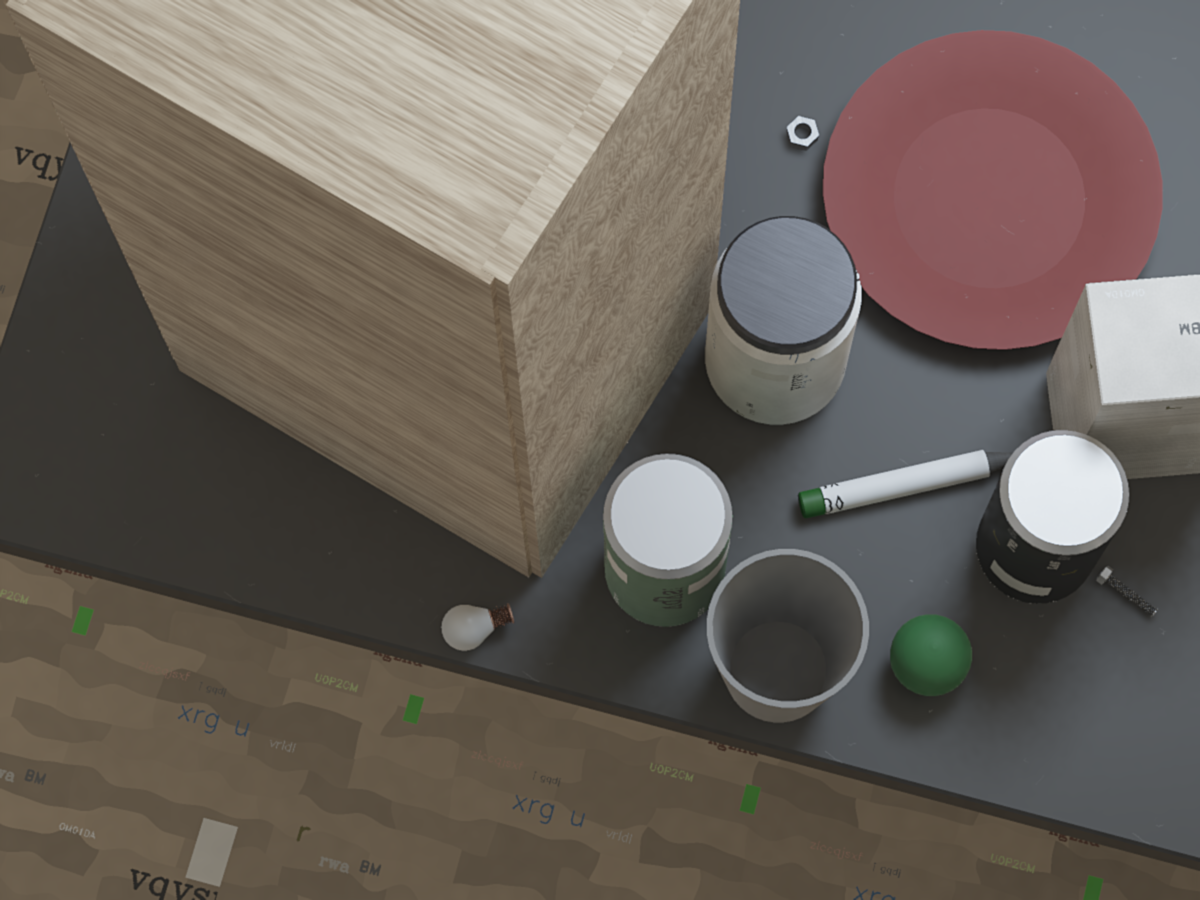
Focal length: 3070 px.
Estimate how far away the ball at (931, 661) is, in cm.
163.0
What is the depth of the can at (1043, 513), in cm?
154.7
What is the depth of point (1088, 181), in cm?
174.2
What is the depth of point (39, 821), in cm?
232.1
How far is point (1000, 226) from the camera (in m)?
1.74
